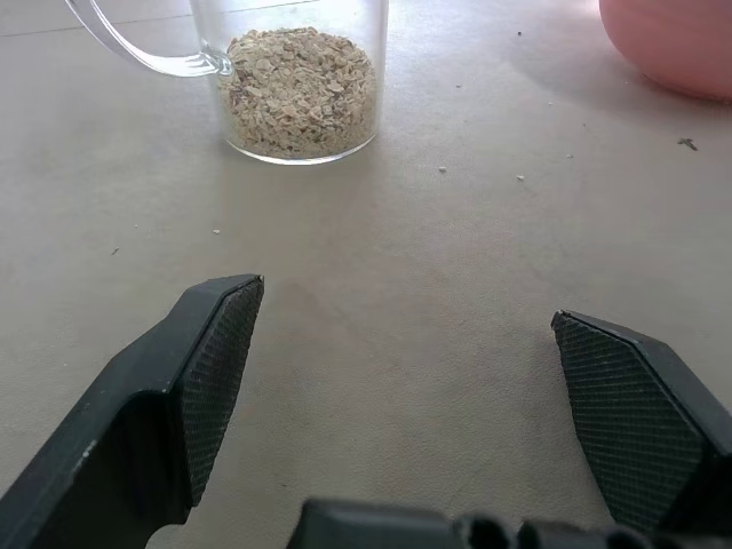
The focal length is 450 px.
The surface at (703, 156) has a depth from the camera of 17.3 cm.
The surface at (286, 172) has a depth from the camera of 16.2 cm.
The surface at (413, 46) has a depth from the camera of 22.7 cm.
